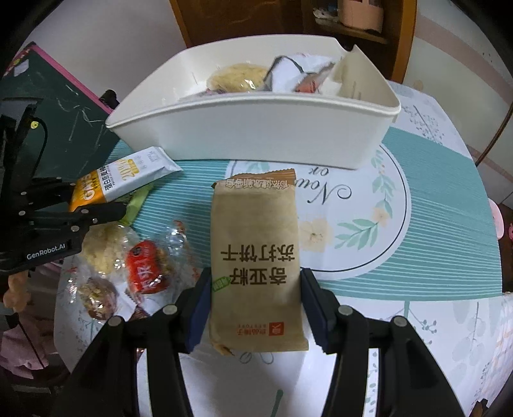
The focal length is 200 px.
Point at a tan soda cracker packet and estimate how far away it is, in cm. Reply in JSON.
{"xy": [255, 313], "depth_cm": 10.4}
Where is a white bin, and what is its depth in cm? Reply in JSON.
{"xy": [339, 126], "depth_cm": 13.4}
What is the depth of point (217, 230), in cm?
12.0
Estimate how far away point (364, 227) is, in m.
0.160
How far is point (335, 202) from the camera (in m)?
0.174
